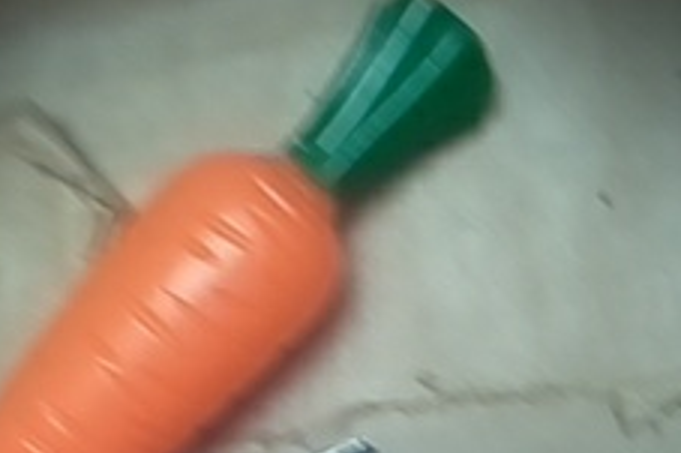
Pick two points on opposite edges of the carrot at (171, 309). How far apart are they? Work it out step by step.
Actual size ≈ 2.8 cm
Edges: (108, 246), (250, 388)
Apparent size = √((250 − 108)² + (388 − 246)²) = 201 px
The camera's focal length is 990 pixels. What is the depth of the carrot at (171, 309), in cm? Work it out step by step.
Distance = focal length × actual size / apparent size = 990 × 2.8 / 201 = 13.8 cm
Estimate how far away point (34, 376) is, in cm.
13.7
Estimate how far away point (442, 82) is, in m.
0.144
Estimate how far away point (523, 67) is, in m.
0.157
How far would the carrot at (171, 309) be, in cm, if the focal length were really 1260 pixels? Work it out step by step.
Distance = focal length × actual size / apparent size = 1260 × 2.8 / 201 = 17.6 cm
